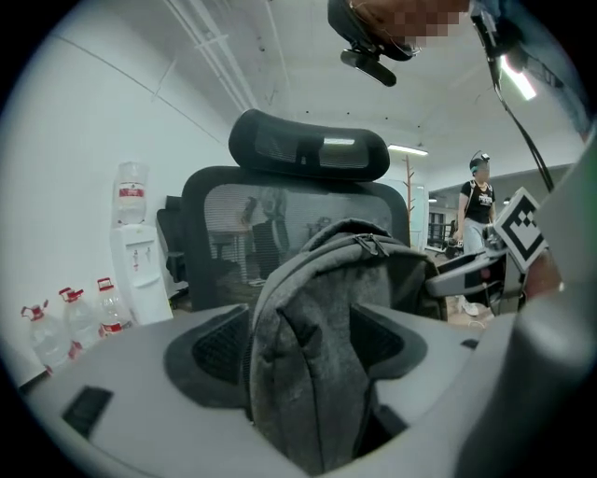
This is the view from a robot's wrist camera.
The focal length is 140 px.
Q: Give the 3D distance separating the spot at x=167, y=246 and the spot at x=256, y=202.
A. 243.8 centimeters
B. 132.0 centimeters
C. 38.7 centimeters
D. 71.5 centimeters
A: B
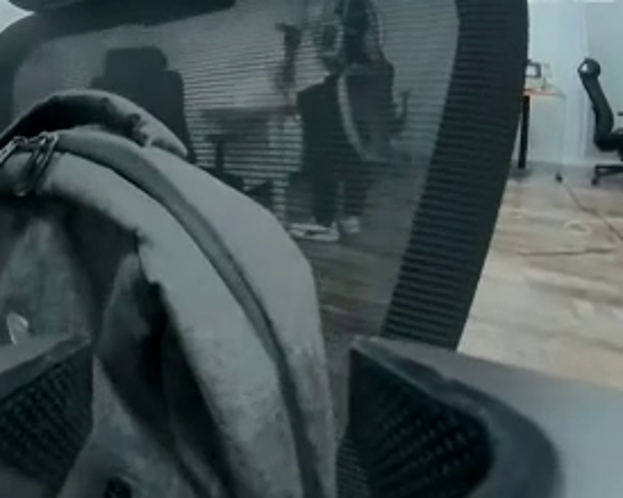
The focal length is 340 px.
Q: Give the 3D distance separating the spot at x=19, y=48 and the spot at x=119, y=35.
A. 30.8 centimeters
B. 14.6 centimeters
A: B
